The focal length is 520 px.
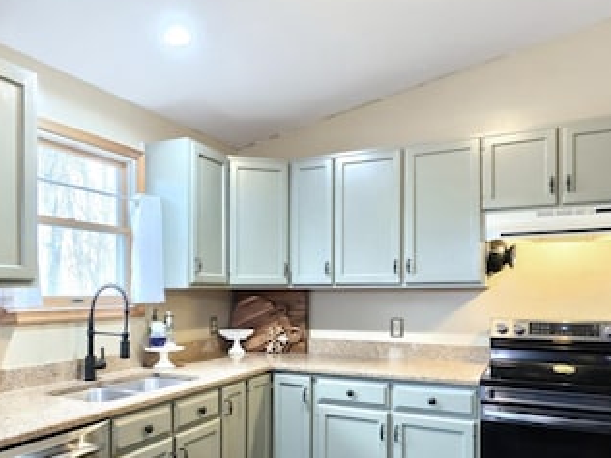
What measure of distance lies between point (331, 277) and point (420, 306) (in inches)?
24.5

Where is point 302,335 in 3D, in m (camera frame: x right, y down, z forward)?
(-0.03, 0.78, 3.71)

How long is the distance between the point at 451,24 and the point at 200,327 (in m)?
2.35

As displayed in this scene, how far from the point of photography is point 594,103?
3186mm

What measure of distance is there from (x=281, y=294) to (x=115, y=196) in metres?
1.40

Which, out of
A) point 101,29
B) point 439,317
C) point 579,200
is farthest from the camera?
point 439,317

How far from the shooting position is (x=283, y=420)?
119 inches

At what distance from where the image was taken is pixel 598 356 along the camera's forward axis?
2.91 m

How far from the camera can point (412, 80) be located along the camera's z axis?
3.52m

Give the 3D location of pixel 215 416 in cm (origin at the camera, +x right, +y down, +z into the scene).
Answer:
(-46, 96, 254)

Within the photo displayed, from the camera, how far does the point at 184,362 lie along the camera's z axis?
3266 mm

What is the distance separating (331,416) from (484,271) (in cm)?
120

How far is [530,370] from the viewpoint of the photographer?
2.83 meters

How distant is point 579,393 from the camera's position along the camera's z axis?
7.92 ft

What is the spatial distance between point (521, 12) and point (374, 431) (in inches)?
92.0

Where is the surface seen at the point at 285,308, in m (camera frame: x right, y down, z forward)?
(-0.16, 0.59, 3.76)

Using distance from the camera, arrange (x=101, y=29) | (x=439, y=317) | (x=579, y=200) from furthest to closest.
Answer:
(x=439, y=317) > (x=579, y=200) > (x=101, y=29)

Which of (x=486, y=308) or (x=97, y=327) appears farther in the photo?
(x=486, y=308)

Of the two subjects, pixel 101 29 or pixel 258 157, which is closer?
pixel 101 29

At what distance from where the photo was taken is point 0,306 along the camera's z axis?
2170mm

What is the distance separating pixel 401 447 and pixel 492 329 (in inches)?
37.2

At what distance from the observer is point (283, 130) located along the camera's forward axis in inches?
155

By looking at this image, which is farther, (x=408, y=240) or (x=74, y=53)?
(x=408, y=240)
